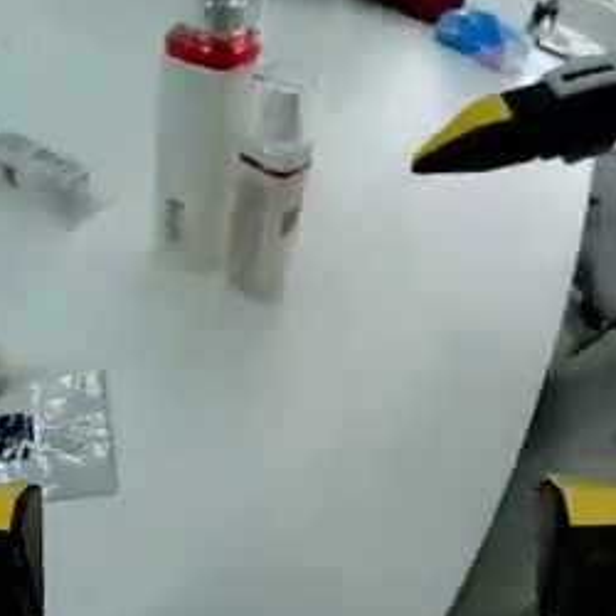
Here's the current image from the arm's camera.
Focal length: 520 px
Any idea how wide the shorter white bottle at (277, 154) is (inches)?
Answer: around 1.2 in
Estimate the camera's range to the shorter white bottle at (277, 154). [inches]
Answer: around 8.9 in
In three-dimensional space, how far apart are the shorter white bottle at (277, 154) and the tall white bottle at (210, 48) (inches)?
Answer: around 2.2 in
